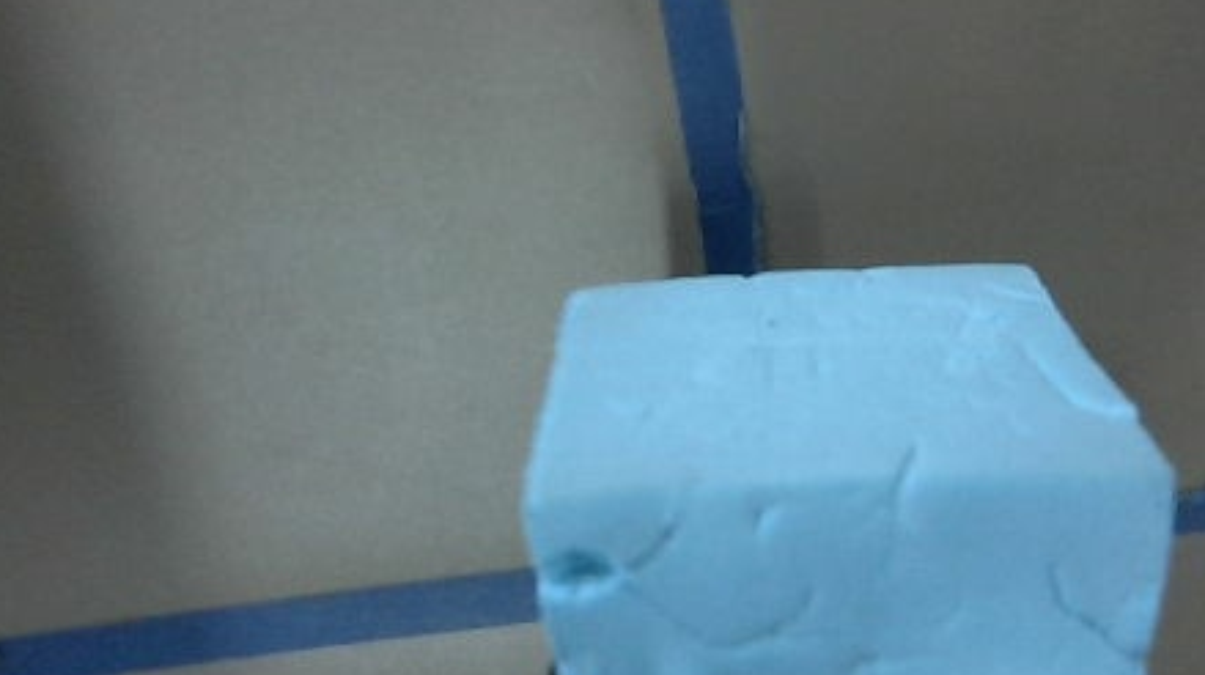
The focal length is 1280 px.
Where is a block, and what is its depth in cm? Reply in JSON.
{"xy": [849, 514], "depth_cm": 11.9}
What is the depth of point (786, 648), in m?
0.122
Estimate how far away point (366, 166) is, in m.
0.198
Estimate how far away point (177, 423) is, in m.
0.210
